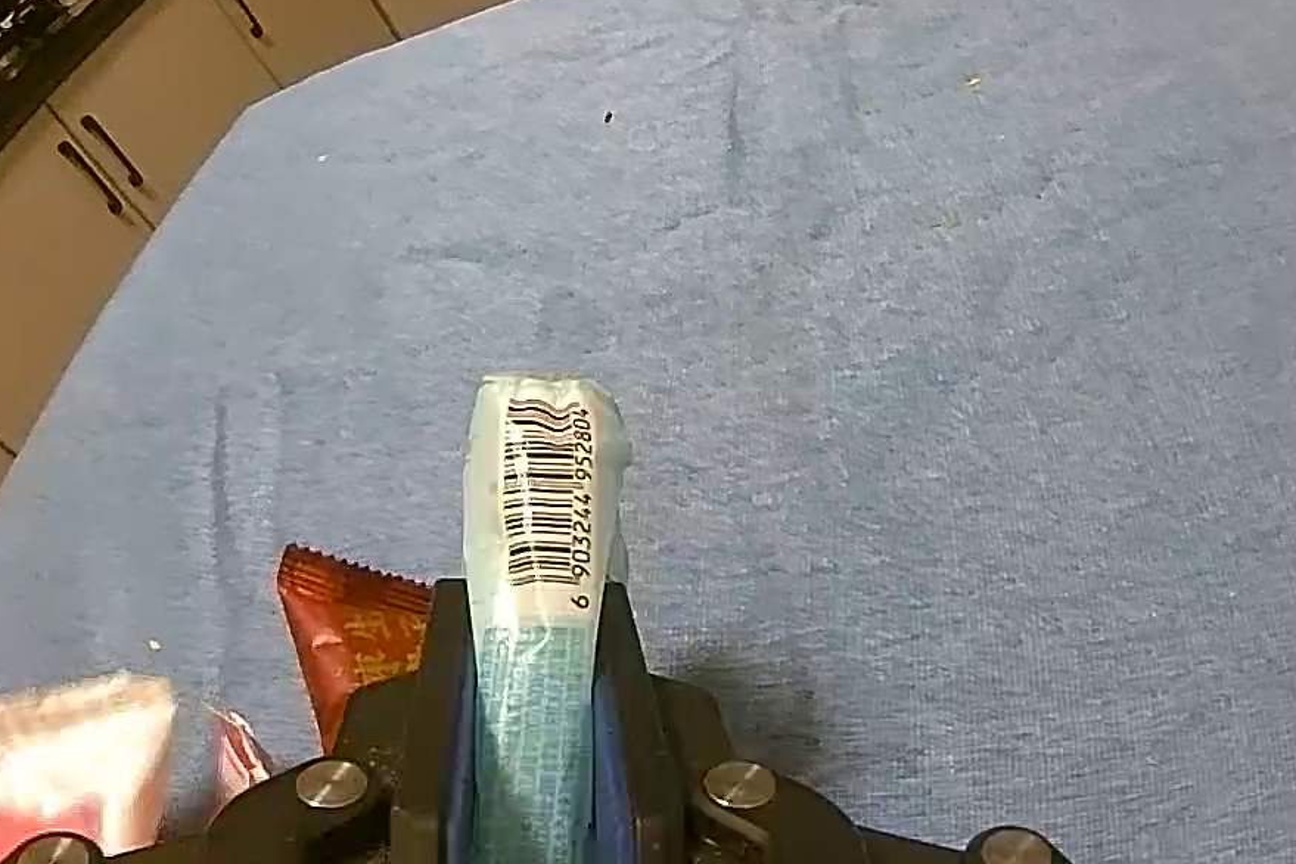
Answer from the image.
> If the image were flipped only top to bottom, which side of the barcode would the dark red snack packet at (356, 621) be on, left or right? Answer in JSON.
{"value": "left"}
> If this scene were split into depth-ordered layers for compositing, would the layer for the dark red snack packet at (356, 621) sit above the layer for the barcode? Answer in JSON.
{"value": "no"}
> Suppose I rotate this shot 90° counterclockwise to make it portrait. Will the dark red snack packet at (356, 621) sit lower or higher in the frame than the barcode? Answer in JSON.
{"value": "lower"}
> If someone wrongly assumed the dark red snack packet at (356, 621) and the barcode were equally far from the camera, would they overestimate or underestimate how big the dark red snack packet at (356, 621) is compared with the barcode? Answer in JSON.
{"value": "underestimate"}
